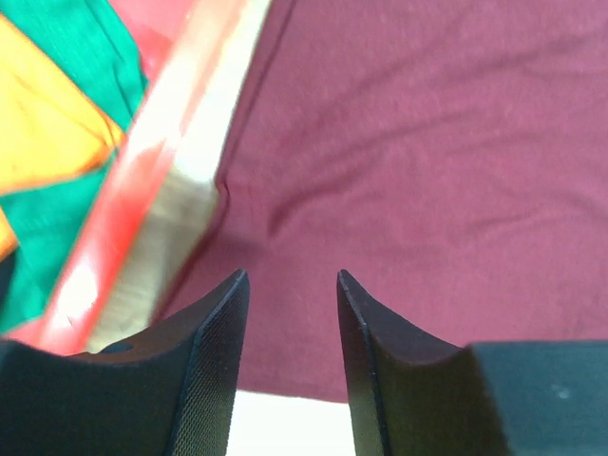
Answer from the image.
the maroon t-shirt seen at <416, 147> is the destination; in depth from the camera, the cloth seen at <49, 116> goes farther
Left/right direction to push the cloth seen at <49, 116> to the maroon t-shirt seen at <416, 147>: right.
